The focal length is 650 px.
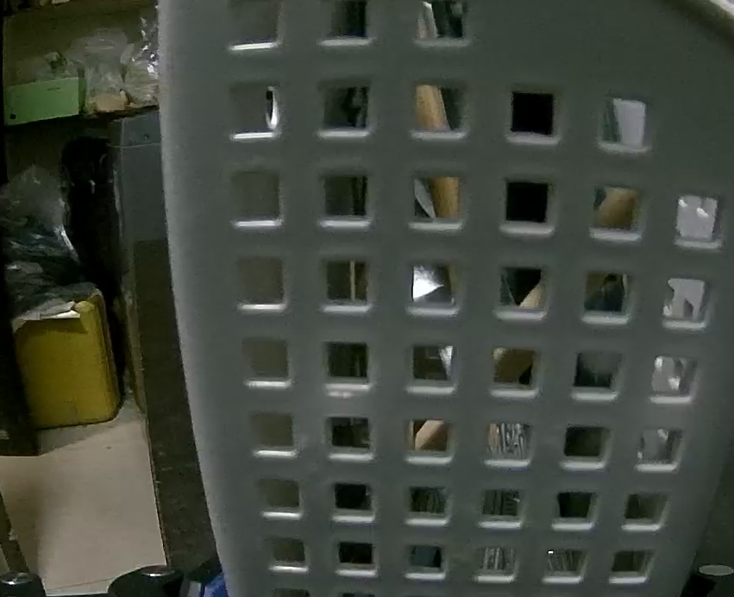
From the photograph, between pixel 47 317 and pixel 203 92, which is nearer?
pixel 203 92

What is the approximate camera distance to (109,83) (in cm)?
180.7

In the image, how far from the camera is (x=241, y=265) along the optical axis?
0.233 feet

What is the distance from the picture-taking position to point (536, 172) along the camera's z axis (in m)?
0.064

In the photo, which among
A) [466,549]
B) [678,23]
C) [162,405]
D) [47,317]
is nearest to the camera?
[678,23]

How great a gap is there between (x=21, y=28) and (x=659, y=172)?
81.85 inches

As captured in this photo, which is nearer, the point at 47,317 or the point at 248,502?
the point at 248,502

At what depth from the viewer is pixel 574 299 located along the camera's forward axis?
2.64 inches

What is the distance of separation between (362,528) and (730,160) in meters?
0.063

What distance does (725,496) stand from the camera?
208mm

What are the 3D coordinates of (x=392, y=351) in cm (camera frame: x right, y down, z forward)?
(0.3, 0.6, 7.1)

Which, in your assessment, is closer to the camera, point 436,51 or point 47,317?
point 436,51

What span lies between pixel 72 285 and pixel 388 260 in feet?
5.678

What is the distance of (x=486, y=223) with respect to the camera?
0.066 metres

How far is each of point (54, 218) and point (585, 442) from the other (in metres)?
1.795

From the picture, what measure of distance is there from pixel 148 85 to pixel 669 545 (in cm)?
204.6

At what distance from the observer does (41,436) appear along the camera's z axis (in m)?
1.585

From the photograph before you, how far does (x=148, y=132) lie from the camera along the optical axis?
1.147 metres

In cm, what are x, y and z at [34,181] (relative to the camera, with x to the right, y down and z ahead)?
(-93.3, -35.0, 161.6)

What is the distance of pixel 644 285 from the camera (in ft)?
0.215

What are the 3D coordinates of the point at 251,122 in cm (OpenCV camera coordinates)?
(-1.2, -1.9, 6.6)

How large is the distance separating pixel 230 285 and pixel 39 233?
5.724 feet

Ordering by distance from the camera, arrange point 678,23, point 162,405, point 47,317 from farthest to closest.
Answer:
point 47,317
point 162,405
point 678,23
